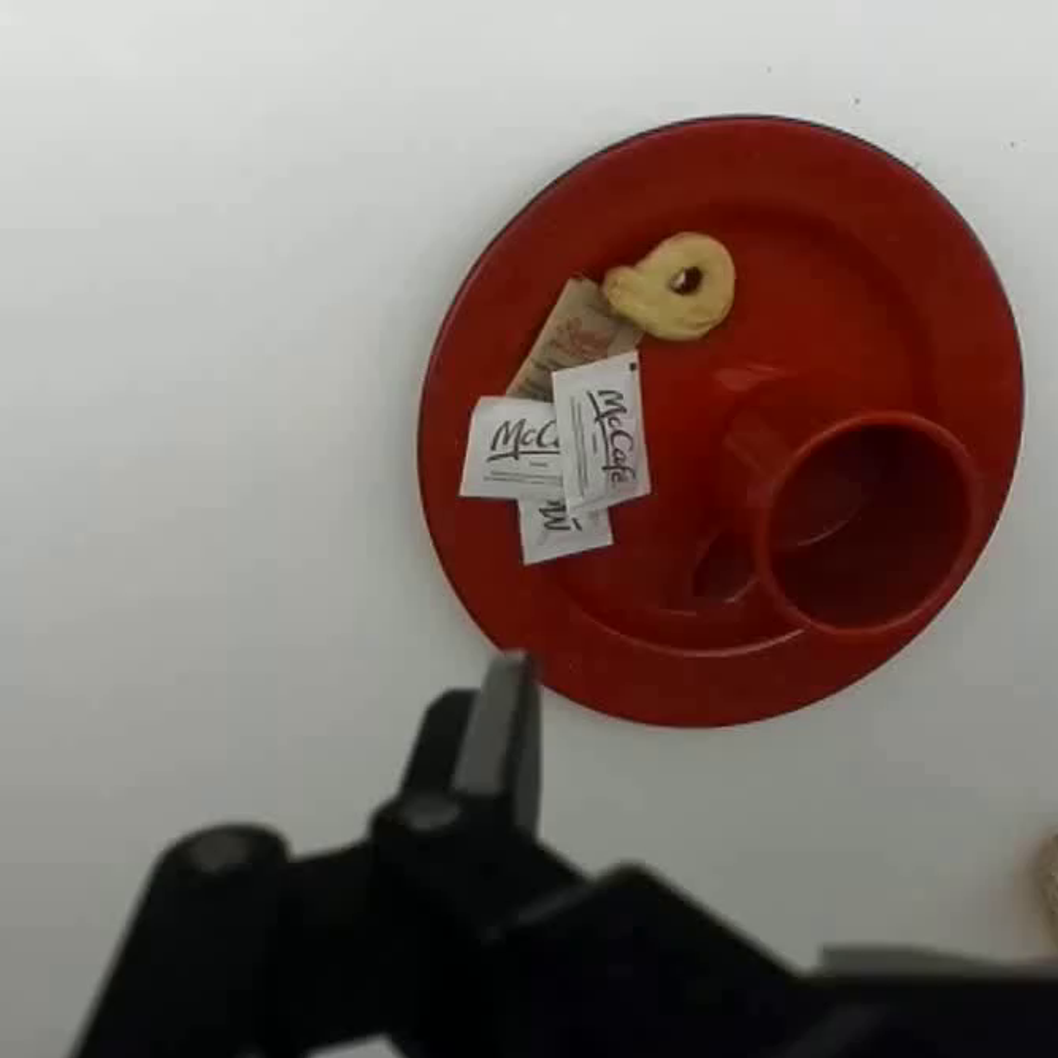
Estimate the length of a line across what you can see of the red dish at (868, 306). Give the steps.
Actual size: about 25.5 cm
Opposite edges: (497, 644), (942, 199)
Apparent size = sqrt((942 - 497)^2 + (644 - 199)^2) = 629 px
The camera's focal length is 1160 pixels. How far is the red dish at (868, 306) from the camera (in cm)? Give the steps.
Distance from the camera = focal length * actual size / apparent size = 1160 * 25.5 / 629 = 47.0 cm
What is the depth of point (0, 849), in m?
0.507
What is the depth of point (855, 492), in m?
0.524
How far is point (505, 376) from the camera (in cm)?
46.0
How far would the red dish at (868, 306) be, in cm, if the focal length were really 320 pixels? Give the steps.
Distance from the camera = focal length * actual size / apparent size = 320 * 25.5 / 629 = 13.0 cm
